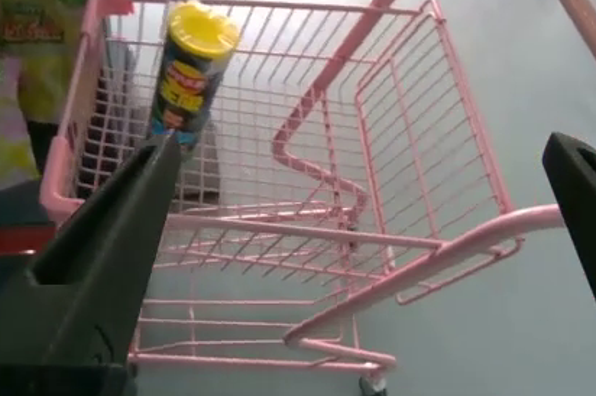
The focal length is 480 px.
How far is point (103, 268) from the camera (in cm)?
8.0
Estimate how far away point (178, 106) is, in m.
0.514
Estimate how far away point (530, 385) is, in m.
1.235
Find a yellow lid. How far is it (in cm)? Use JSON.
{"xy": [201, 28], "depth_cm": 46.5}
